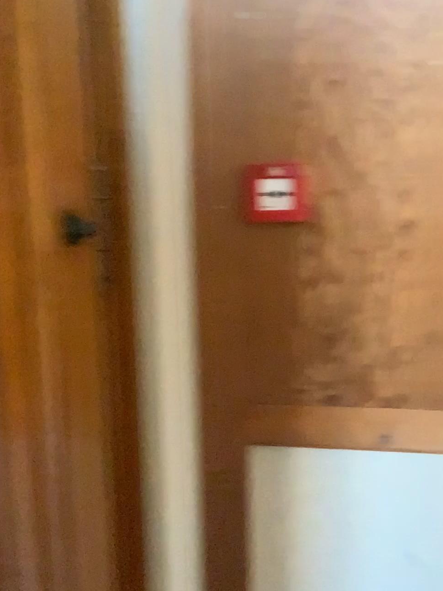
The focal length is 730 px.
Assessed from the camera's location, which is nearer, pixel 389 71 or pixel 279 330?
pixel 389 71

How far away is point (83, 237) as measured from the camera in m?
1.32

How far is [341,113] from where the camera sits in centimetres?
162

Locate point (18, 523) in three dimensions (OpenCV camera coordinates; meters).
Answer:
(-0.30, 0.33, 1.08)

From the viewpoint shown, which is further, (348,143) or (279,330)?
(279,330)

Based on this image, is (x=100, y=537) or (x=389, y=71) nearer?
(x=100, y=537)

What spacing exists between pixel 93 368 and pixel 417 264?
75 cm

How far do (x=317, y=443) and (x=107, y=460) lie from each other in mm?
558

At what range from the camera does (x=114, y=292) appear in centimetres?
148

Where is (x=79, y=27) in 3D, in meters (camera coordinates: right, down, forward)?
(-0.25, -0.48, 1.32)

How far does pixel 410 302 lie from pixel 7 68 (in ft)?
3.37

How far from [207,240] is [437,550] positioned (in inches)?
37.4

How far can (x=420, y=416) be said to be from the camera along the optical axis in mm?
1710

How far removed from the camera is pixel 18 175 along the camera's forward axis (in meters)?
1.05

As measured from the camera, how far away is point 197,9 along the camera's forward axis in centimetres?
163

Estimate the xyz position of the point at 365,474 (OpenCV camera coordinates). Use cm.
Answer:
(35, 44, 179)

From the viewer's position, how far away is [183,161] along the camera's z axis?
1601mm

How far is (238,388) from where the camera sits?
178cm

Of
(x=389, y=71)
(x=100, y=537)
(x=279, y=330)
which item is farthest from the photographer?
(x=279, y=330)

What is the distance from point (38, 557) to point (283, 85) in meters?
1.08

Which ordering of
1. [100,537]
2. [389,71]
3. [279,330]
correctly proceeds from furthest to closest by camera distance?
[279,330] → [389,71] → [100,537]

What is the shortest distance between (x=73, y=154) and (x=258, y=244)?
583mm

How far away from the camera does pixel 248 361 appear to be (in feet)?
5.78
